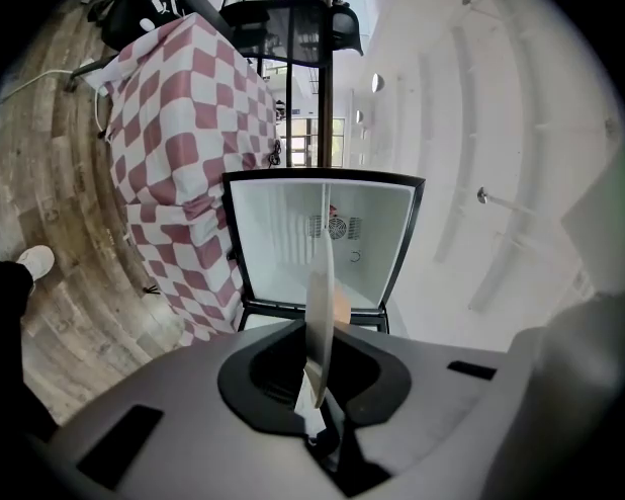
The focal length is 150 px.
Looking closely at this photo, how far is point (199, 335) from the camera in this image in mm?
525

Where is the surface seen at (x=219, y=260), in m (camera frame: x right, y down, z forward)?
(-0.245, 0.029, 0.367)

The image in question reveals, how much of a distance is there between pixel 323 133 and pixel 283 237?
0.603 meters

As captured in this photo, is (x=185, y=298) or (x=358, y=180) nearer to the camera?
(x=358, y=180)

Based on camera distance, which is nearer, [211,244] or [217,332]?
[211,244]

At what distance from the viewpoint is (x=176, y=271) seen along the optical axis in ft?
1.121

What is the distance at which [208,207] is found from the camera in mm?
305

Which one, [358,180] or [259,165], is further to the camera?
[259,165]

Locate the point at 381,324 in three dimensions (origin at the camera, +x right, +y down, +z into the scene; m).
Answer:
(0.206, 0.222, 0.409)

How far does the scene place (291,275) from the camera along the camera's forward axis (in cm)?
58.6

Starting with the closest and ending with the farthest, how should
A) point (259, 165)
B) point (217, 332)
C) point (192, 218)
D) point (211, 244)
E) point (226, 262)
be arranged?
point (192, 218)
point (211, 244)
point (226, 262)
point (217, 332)
point (259, 165)

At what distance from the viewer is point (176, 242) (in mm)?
294

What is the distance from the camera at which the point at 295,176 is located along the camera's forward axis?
0.968 ft

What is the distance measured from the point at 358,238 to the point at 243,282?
0.446 m

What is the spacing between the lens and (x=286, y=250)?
0.628 meters

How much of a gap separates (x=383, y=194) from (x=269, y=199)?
0.385 m

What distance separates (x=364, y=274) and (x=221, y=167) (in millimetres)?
586

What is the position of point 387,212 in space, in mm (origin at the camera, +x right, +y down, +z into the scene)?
(209, -105, 392)

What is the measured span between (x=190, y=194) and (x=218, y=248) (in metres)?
0.154

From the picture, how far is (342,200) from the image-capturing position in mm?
505

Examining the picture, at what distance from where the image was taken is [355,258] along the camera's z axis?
616 mm

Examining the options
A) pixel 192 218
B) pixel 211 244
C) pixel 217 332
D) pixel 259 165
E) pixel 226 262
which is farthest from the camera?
pixel 259 165

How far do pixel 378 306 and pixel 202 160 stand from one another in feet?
2.041
